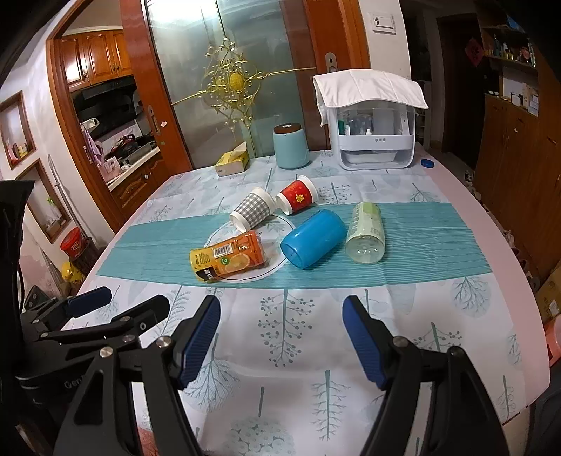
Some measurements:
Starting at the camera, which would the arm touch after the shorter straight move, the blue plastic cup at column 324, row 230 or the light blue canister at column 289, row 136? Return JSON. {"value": "the blue plastic cup"}
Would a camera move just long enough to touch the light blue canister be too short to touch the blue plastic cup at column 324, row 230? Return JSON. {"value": "no"}
